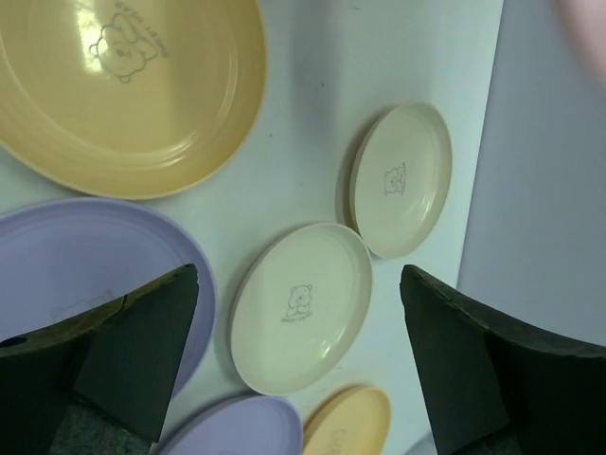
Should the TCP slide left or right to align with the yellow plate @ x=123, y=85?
I'd say left.

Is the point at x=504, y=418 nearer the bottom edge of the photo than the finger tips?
Yes.

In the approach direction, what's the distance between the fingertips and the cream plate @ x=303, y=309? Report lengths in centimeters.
That'd be 11.7 cm.

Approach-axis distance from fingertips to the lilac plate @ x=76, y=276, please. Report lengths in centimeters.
It's 5.9 cm.

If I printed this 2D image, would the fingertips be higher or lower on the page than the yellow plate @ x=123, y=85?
The fingertips are lower in the 2D image.

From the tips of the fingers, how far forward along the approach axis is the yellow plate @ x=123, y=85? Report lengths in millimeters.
I'd say 155 mm.

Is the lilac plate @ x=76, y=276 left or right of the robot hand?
From what I can see, left.

